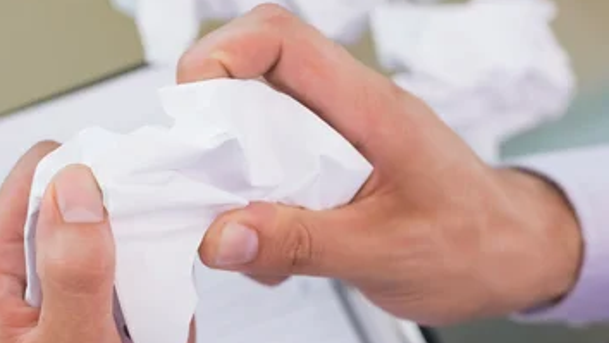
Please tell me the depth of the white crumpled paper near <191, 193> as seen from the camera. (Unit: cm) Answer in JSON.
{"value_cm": 43.6}

